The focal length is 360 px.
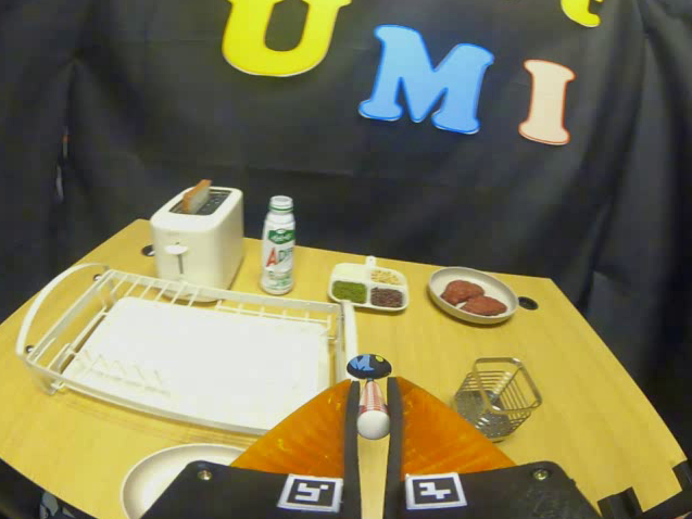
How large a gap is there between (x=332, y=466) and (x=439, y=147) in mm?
912

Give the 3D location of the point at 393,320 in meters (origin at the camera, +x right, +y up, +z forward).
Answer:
(0.082, -0.124, 0.612)

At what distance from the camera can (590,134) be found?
0.832 meters

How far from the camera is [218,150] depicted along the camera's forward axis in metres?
0.813

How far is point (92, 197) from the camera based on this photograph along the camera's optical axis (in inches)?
31.26

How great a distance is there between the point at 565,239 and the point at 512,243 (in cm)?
19.9

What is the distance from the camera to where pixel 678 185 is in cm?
66.8

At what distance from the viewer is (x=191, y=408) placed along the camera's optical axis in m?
0.350

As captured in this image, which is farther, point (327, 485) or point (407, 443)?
point (407, 443)

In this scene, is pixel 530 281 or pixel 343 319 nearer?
pixel 343 319

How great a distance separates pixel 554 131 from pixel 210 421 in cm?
110.6

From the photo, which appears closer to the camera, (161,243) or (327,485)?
(327,485)

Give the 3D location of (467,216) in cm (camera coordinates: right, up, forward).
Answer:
(33.8, 13.7, 94.6)

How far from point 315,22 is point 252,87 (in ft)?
0.823

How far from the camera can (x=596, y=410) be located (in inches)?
14.86

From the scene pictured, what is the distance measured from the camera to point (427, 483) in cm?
6.4

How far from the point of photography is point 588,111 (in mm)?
805

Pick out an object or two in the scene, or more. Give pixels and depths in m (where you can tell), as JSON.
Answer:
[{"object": "plate", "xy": [164, 475], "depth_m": 0.249}, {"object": "spoon", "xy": [372, 404]}]
